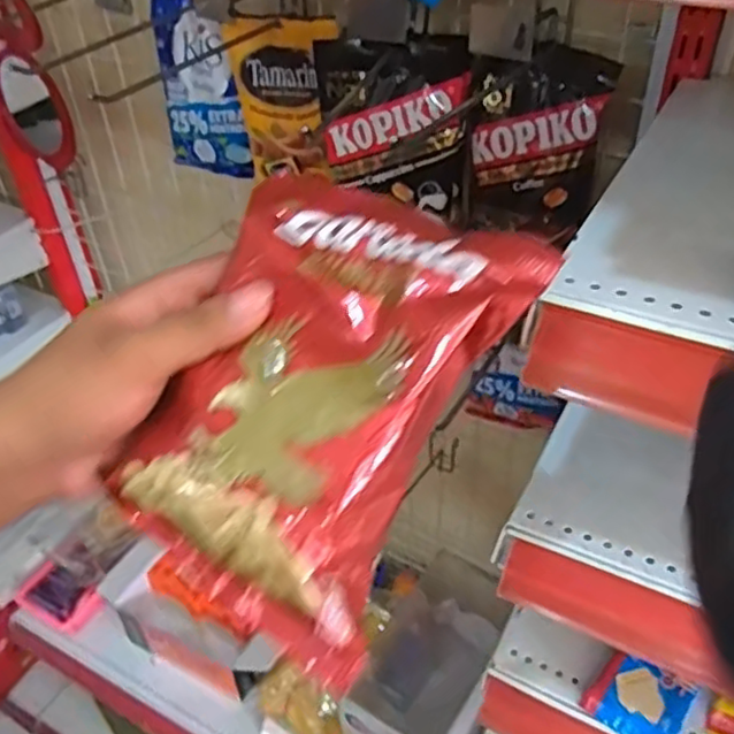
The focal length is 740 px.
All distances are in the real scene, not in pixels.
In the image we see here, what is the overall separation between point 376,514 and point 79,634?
1.16 m

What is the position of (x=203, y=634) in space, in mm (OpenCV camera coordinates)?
(-269, 439, 1217)

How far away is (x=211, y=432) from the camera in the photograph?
306 millimetres

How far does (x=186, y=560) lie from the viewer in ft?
4.16

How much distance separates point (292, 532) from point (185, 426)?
0.07 meters

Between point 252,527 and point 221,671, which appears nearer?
point 252,527

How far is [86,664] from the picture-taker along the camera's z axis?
4.154ft

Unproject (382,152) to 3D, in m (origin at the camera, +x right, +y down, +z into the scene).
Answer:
(0.015, -0.200, 0.693)

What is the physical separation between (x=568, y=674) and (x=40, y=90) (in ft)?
3.33

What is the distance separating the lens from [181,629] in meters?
1.23

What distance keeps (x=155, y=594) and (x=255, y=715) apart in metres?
0.27

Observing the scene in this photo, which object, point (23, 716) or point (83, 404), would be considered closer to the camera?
point (83, 404)

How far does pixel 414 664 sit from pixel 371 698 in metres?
0.11

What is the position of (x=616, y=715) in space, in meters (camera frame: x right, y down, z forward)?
(0.185, 0.259, 0.551)

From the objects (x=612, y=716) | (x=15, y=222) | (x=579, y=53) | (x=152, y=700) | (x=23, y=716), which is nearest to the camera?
(x=612, y=716)

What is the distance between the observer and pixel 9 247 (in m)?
1.09

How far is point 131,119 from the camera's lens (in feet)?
3.24

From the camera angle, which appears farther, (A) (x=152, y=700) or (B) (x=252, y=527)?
(A) (x=152, y=700)

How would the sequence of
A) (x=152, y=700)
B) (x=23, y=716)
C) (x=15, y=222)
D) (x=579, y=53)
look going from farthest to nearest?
(x=23, y=716) → (x=152, y=700) → (x=15, y=222) → (x=579, y=53)

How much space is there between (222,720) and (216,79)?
37.67 inches

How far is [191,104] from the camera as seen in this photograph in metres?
0.84

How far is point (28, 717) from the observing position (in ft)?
4.86

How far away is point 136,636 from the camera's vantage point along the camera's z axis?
4.078 ft
